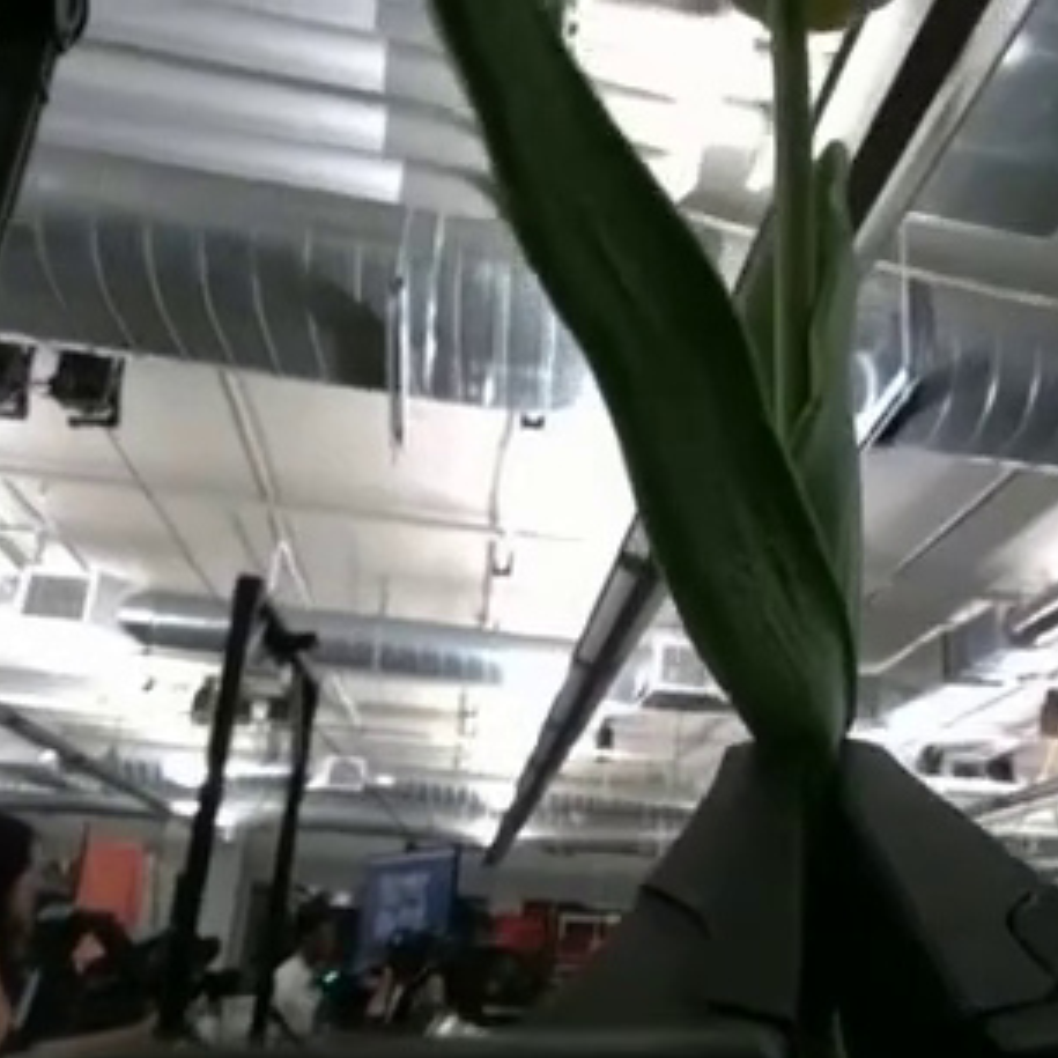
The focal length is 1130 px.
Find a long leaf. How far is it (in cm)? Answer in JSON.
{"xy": [629, 279], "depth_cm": 9.4}
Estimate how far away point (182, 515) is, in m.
4.472
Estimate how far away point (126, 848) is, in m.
5.102
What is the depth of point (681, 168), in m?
2.459
